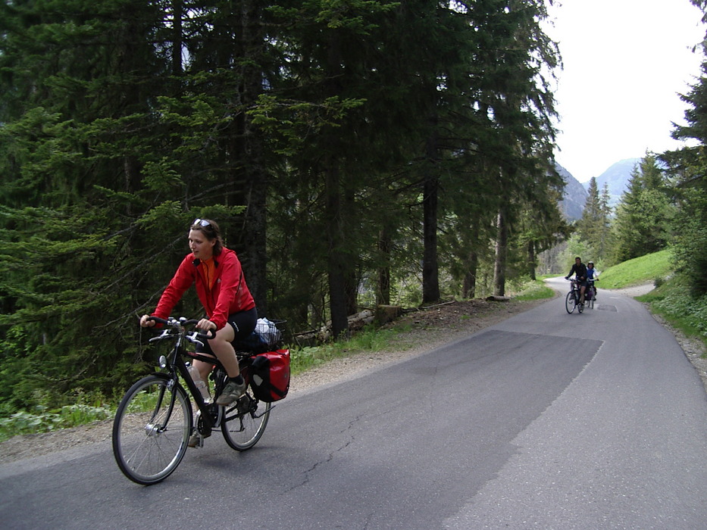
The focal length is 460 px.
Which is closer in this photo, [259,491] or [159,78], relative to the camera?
[259,491]

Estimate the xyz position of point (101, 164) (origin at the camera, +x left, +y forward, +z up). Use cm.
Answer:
(475, 866, 189)

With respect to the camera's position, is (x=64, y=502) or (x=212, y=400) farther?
(x=212, y=400)

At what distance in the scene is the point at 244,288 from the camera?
4008 millimetres

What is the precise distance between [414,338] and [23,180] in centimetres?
823

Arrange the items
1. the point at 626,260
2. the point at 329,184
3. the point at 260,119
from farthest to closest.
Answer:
the point at 626,260
the point at 329,184
the point at 260,119

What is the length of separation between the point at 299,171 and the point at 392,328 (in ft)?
14.7

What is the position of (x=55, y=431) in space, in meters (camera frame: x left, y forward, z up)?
(3.05, 4.69, -1.71)

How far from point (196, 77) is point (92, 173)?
294 centimetres

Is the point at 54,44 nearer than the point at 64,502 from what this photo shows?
No

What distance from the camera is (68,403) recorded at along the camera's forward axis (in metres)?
7.05

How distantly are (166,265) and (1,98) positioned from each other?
4371mm

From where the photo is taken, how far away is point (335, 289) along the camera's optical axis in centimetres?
1164

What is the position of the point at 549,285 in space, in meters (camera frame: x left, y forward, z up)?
(-18.84, 44.22, -1.94)

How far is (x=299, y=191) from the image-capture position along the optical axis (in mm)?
11117

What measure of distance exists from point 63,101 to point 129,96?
46.9 inches

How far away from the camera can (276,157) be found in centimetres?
991

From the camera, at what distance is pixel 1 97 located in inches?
339

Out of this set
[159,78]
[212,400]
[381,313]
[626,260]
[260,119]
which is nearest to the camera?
[212,400]

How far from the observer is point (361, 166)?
10.9 metres

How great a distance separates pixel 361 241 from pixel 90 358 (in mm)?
6009

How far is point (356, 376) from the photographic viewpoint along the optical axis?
7070 mm

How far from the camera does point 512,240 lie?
26766 mm
